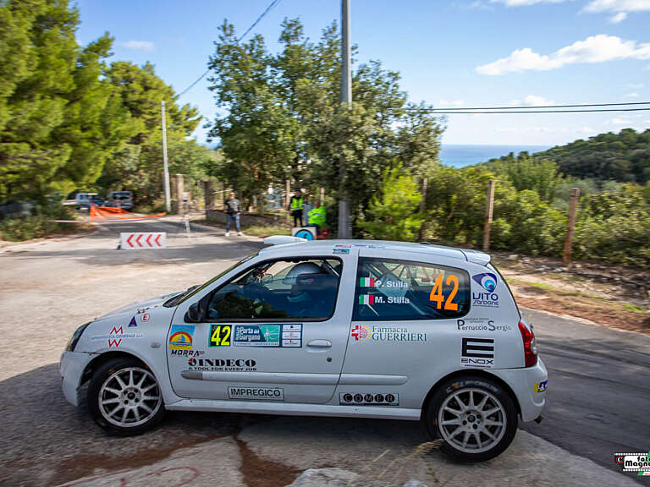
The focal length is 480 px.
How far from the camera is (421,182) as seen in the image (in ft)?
46.6

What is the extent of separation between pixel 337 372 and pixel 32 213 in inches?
837

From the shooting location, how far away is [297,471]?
11.5 ft

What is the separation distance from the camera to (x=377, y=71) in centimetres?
1486

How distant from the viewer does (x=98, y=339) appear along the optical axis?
13.4 ft

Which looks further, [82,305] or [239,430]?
[82,305]

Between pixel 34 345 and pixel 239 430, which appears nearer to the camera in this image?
pixel 239 430

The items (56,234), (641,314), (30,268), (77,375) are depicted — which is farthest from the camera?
(56,234)

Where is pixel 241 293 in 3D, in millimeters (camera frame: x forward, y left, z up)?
(4078, 710, -429)

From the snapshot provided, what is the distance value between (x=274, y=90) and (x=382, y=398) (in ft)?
61.7

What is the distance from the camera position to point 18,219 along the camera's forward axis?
62.5 feet

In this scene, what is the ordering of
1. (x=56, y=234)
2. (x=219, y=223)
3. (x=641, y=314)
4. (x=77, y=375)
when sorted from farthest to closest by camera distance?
(x=219, y=223) → (x=56, y=234) → (x=641, y=314) → (x=77, y=375)

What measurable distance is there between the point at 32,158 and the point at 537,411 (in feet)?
64.9

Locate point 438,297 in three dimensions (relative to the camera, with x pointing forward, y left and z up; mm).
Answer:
(3824, -909, -429)

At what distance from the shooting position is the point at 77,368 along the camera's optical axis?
13.4 feet

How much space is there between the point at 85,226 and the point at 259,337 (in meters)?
22.7

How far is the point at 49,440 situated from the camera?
12.9 ft

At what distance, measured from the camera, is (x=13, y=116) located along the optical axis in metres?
17.2

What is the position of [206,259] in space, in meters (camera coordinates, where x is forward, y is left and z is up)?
(13.62, 3.38, -0.45)

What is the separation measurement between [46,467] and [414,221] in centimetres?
1044

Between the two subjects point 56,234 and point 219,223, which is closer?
point 56,234

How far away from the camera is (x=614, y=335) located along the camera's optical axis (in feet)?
23.4

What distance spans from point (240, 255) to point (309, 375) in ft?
35.1
